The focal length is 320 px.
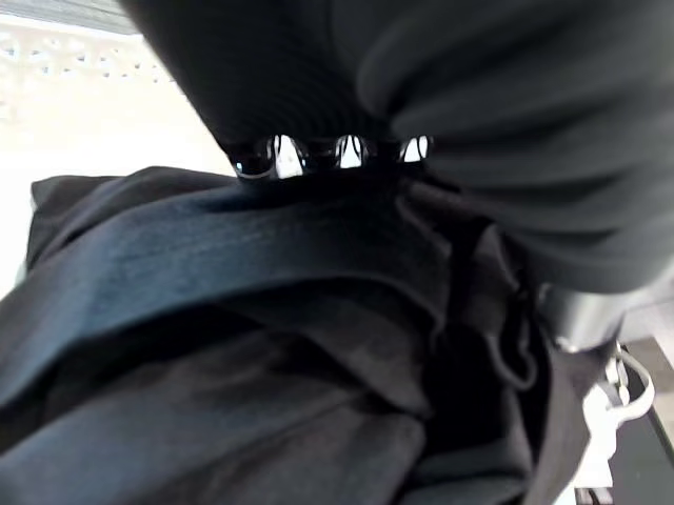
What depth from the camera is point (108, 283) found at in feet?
0.295

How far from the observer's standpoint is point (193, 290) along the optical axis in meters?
0.080

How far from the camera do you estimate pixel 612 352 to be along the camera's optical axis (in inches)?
4.29

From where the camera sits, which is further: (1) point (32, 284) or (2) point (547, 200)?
(1) point (32, 284)

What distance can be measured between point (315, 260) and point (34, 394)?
91mm

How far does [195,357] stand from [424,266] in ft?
0.213

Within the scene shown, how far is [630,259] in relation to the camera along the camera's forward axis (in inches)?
2.53

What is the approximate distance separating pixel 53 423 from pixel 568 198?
12.3cm

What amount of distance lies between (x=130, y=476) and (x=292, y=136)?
0.083 m

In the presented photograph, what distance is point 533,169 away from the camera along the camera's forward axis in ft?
0.185

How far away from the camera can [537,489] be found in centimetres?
7.7

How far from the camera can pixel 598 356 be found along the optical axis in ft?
0.338

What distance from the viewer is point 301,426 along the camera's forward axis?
75 mm

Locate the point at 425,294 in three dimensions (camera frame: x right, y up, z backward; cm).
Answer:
(2.1, -0.9, -8.5)

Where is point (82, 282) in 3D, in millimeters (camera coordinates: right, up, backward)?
(-76, -6, -93)

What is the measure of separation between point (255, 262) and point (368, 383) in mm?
42

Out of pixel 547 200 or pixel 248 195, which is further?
pixel 248 195

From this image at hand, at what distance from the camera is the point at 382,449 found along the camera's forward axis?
73mm

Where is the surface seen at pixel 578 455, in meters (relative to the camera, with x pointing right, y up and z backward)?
(0.071, -0.059, -0.097)

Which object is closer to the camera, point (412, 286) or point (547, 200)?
point (547, 200)
